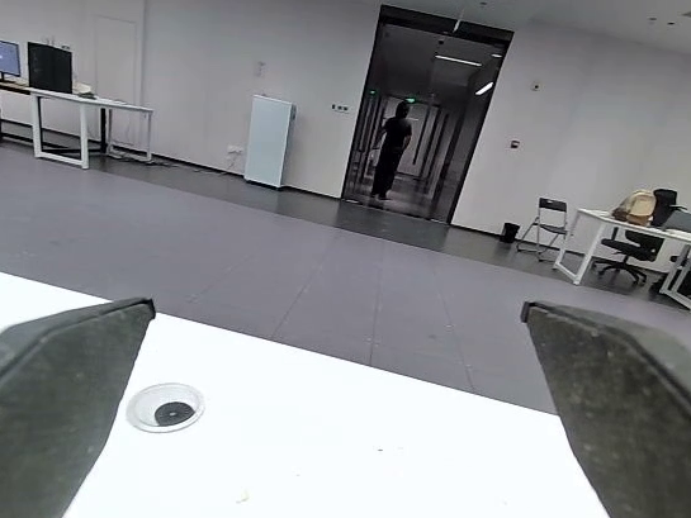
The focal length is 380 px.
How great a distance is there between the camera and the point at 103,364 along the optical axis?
0.076 metres

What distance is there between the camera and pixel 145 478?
24.0cm

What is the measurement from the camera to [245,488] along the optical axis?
0.250 meters

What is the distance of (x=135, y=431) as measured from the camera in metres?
0.274

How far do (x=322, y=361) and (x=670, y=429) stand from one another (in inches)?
15.01

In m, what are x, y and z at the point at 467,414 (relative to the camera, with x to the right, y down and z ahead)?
(0.124, 0.159, 0.384)

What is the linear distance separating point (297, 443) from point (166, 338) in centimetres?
18.9

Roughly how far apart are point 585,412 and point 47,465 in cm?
9.5

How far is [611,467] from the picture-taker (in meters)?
0.066

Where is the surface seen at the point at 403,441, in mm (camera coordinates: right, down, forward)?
(51, 160, 328)

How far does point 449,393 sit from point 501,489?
0.395 feet

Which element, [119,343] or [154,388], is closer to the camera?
[119,343]

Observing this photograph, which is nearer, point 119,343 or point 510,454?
point 119,343

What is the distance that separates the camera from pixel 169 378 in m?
0.338

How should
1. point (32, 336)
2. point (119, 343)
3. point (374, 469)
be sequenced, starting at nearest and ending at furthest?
point (32, 336)
point (119, 343)
point (374, 469)

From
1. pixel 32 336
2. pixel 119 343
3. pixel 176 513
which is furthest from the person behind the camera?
pixel 176 513

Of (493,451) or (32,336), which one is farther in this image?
(493,451)

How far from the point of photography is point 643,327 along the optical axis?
0.068 metres

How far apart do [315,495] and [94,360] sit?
23.5cm

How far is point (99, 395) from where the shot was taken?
0.244ft

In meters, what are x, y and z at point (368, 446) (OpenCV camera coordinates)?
(0.019, 0.157, 0.312)

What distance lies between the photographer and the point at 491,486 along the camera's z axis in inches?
11.79

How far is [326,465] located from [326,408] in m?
0.066
